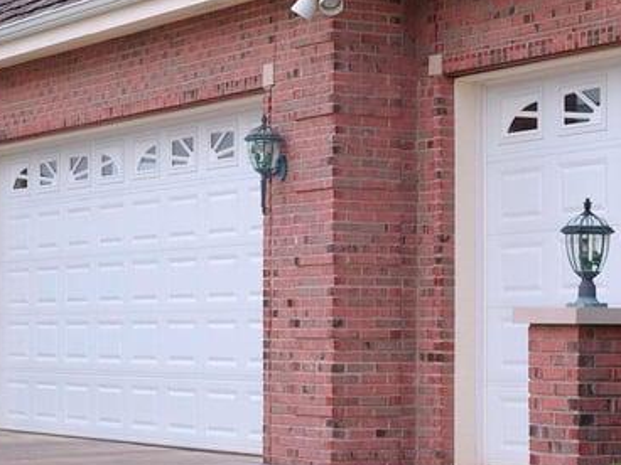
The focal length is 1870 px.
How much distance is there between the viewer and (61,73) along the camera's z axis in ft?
60.3

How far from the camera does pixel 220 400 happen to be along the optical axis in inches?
649

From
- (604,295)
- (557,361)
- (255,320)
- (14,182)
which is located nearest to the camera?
(557,361)

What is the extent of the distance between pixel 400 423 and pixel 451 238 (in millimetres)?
1512

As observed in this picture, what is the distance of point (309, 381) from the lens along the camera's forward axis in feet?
47.9

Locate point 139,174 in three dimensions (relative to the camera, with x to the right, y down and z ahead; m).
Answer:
(-1.62, -0.55, 17.65)

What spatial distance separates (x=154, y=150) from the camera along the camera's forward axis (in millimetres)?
17435

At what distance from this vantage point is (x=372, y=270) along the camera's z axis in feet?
47.8

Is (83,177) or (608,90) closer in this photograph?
(608,90)

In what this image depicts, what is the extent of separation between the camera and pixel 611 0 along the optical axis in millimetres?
13175

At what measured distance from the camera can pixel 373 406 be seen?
1453cm

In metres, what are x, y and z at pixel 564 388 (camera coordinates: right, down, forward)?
(1.43, 0.88, 10.50)

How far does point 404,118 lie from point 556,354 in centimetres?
451

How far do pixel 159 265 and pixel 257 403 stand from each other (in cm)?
205

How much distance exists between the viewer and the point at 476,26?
47.0 ft

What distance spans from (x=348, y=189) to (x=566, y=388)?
14.0 feet

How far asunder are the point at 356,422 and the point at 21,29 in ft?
18.9

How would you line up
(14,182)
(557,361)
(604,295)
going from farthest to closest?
(14,182) → (604,295) → (557,361)

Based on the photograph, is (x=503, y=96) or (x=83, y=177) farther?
(x=83, y=177)

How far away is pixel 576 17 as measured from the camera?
1345 cm

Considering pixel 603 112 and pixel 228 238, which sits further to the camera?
pixel 228 238

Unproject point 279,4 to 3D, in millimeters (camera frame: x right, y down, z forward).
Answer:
(-254, -1857, 15179)

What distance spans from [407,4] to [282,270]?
2347 mm
